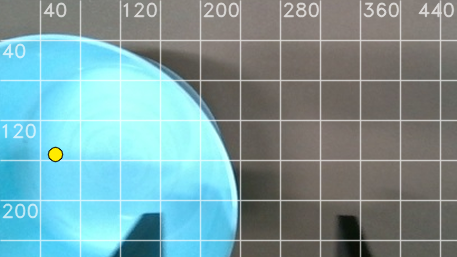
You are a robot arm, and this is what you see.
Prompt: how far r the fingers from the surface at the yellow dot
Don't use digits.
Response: Four inches

